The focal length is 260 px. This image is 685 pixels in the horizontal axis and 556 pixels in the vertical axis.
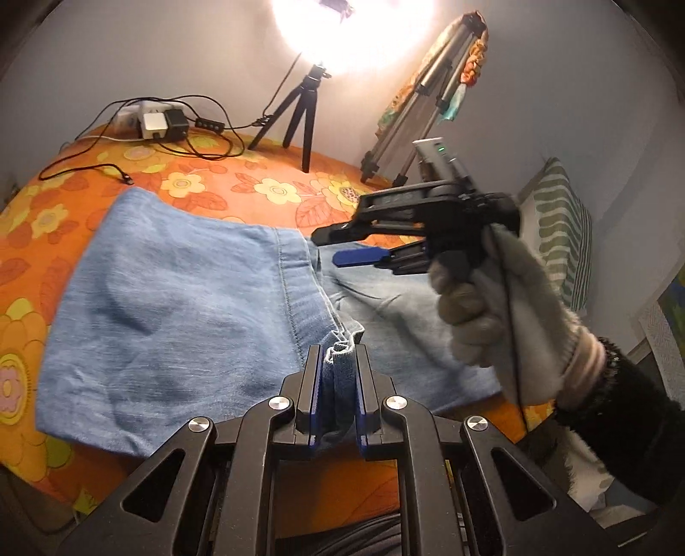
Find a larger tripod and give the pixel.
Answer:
[443, 58]

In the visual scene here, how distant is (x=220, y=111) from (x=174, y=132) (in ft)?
0.436

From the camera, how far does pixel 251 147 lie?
0.417 meters

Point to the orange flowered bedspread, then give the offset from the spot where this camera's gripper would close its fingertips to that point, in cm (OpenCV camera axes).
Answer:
(257, 188), offset (-11.3, -16.9, 21.2)

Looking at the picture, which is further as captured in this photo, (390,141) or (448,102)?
(390,141)

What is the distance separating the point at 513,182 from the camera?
2.384 ft

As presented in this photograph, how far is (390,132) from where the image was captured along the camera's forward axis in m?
0.503

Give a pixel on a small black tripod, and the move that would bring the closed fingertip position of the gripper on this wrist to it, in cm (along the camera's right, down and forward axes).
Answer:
[300, 111], offset (-6.8, -34.7, 26.9)

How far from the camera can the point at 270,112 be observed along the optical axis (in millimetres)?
446

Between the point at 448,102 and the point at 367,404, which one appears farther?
the point at 448,102

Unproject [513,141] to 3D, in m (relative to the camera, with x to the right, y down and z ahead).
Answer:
(0.555, -0.451, 0.605)

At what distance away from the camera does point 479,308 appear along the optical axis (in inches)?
8.44

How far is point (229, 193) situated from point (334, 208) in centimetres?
16.4

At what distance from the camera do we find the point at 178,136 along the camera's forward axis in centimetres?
34.3

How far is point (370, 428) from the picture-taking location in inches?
2.82

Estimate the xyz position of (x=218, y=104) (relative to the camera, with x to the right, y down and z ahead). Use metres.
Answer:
(-0.244, -0.365, 0.405)

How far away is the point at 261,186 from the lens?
1.150ft

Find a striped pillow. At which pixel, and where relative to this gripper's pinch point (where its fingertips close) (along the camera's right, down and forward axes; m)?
(561, 226), offset (0.679, -0.208, 0.441)

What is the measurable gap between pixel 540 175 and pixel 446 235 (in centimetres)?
75.3

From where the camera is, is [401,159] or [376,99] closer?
[376,99]

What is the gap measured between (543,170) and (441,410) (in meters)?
0.860
